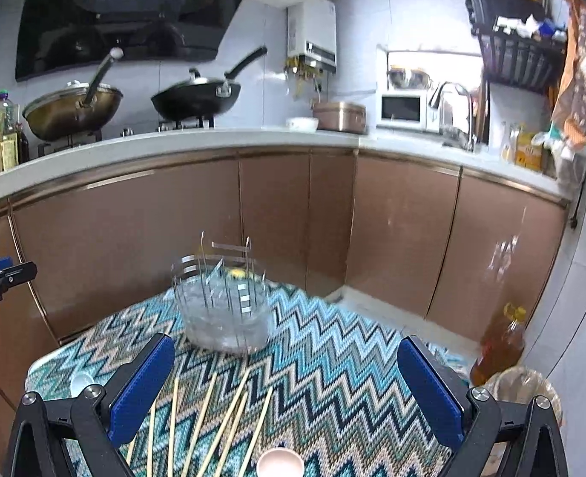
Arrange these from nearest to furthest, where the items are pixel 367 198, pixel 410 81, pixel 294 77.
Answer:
pixel 367 198 < pixel 410 81 < pixel 294 77

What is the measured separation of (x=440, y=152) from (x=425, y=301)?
606 mm

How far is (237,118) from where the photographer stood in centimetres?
121.6

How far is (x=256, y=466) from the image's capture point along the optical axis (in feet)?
0.672

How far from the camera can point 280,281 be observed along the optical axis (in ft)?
2.990

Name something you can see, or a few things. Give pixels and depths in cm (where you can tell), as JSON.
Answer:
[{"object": "white countertop", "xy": [195, 144], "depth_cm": 53.6}, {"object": "zigzag cloth", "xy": [322, 379], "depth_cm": 33.5}, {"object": "microwave", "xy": [403, 108], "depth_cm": 130.2}, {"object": "wire holder", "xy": [223, 304]}, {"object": "black wok", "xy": [195, 98], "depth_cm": 68.7}, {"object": "oil bottle", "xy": [500, 345], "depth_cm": 65.6}]

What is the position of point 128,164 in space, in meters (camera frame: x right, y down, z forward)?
(-0.328, -0.156, 0.439)

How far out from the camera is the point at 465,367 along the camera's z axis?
0.332 metres

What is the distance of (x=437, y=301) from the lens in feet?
3.121

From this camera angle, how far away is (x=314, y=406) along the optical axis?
0.290m

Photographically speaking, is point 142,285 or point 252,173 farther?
point 252,173

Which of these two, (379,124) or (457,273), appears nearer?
(457,273)

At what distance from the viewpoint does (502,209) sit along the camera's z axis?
2.282 ft

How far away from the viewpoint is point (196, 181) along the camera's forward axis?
22.56 inches

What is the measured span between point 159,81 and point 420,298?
1446 millimetres

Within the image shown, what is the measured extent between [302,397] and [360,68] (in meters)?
1.776

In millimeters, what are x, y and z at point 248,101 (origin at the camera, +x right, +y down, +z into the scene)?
(-227, -720, 1226)

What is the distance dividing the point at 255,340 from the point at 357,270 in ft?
2.982
